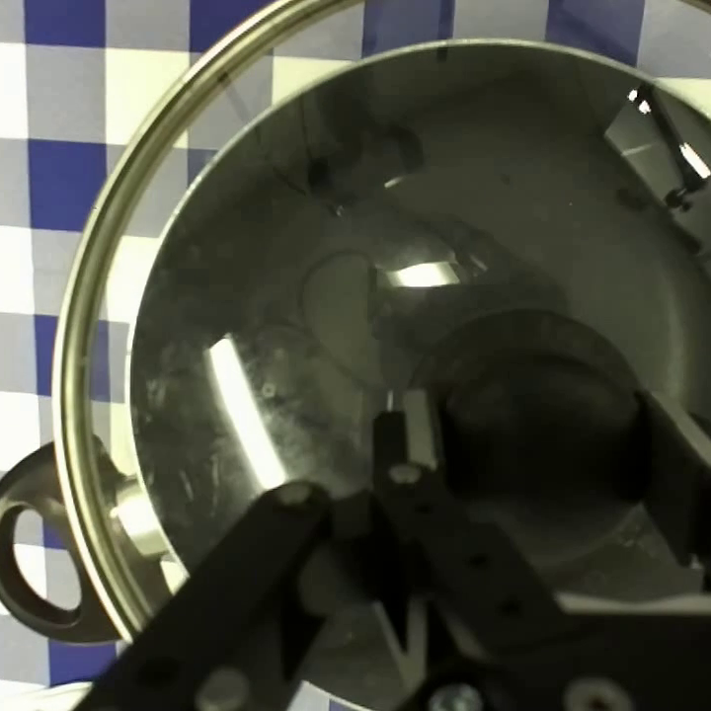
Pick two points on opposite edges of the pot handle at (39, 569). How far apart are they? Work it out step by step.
Actual size ≈ 6.8 cm
Edge pixels: (7, 472), (64, 641)
Apparent size = √((64 − 7)² + (641 − 472)²) = 178 px
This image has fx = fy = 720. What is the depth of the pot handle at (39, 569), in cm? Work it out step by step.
Depth = focal length × actual size ÷ apparent size = 720 × 6.8 ÷ 178 = 27.5 cm
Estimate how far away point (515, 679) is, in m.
0.076
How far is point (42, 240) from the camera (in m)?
0.363
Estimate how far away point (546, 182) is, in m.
0.196
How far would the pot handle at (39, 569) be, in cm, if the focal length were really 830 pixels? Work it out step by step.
Depth = focal length × actual size ÷ apparent size = 830 × 6.8 ÷ 178 = 31.7 cm
